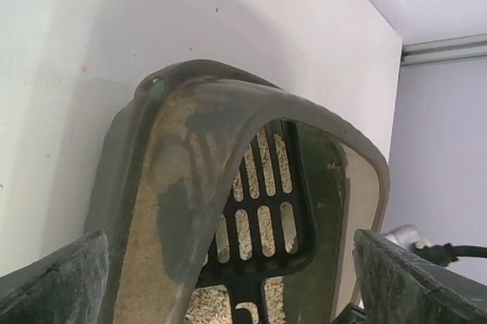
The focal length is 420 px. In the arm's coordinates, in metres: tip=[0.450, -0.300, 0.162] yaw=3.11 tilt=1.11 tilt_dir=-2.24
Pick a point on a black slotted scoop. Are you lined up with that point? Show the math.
Black slotted scoop: at (265, 238)
Where the gripper would land if it went straight down: (40, 211)
Error right in the picture ≈ 0.107 m
Error up in the picture ≈ -0.022 m
Picture right, in the arm's axes = (cos(yaw), sin(yaw)) = (cos(3.11), sin(3.11)) = (-1.000, 0.032)
Picture up, in the arm's axes = (-sin(yaw), cos(yaw)) = (-0.032, -1.000)
Move = error right * picture right + error up * picture up = 0.107 * (-1.000, 0.032) + (-0.022) * (-0.032, -1.000) = (-0.106, 0.025) m
Goal = tip + move = (0.450, -0.300) + (-0.106, 0.025) = (0.344, -0.275) m
Length of the move = sqrt((-0.106)^2 + 0.025^2) = 0.109 m
Lined up (within 0.02 m)? 0.109 >= 0.02, so no
